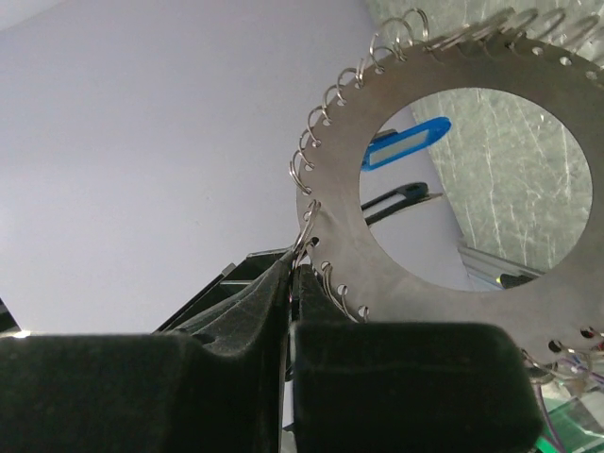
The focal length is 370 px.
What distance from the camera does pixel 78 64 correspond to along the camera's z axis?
0.664 m

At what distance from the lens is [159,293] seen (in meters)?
0.723

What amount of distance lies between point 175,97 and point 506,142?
0.559 meters

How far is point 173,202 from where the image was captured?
705mm

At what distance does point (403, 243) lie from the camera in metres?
0.752

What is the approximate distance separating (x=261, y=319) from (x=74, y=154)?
0.745 m

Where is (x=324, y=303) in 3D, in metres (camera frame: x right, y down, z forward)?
(0.004, 0.021, 0.097)

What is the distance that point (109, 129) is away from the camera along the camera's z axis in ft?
2.234

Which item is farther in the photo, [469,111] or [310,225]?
[469,111]

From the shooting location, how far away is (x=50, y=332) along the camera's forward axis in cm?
71.4

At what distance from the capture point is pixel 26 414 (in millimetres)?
29

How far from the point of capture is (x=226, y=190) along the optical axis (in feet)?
2.333

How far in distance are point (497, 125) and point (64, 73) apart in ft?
2.373

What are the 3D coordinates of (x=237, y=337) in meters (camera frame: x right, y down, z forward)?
(-0.014, 0.023, 0.074)

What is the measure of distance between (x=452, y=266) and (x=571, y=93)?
67.3 centimetres

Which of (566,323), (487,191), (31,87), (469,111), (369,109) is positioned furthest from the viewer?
(31,87)

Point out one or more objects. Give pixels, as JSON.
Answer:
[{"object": "flat silver perforated metal keyring", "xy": [330, 202]}]

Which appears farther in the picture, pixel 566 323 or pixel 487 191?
pixel 487 191
